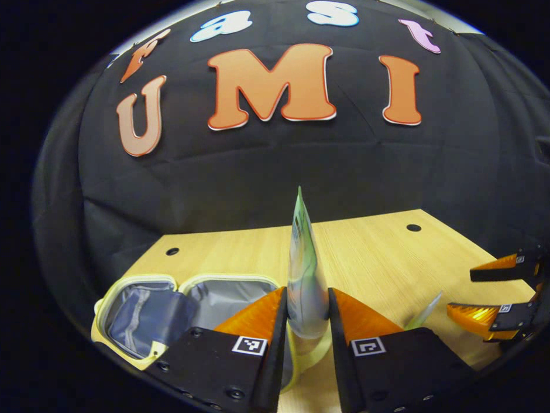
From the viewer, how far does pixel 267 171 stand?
575 millimetres

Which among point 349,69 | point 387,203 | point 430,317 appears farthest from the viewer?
point 387,203

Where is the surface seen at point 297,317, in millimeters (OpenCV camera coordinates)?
(11, 84, 105)

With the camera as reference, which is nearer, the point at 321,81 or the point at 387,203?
the point at 321,81

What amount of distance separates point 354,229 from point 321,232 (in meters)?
0.117

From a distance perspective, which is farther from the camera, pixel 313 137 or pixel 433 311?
pixel 313 137

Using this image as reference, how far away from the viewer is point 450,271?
0.290 m

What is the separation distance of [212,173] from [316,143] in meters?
0.349

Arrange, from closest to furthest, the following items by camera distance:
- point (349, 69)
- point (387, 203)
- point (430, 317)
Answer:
point (430, 317) < point (349, 69) < point (387, 203)

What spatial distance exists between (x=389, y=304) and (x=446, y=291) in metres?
0.154

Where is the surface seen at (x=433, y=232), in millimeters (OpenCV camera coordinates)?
(535, 101, 463)

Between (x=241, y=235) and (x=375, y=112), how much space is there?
657 mm

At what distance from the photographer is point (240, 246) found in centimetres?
61.5

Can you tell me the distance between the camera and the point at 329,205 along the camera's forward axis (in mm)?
630

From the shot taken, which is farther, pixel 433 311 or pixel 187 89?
pixel 187 89

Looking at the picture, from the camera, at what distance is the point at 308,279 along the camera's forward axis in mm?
101

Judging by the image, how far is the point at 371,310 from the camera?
91 millimetres

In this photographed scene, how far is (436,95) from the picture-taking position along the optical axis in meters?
0.350

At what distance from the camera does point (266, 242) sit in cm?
61.2

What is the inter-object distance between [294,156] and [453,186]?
0.681 meters

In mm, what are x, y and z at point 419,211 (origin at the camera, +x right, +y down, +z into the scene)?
(600, 20, 612)

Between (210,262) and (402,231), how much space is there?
0.637 m

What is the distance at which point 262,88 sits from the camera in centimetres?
42.9
